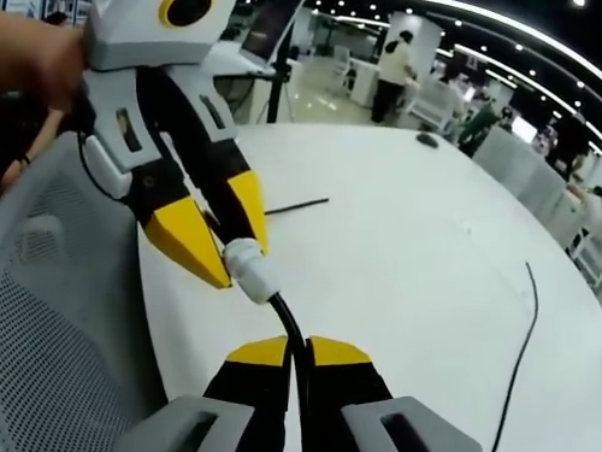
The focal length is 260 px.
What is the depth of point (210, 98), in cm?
14.3
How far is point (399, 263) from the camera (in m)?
0.364
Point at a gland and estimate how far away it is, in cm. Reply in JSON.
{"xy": [249, 263], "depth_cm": 11.9}
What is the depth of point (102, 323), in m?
0.192
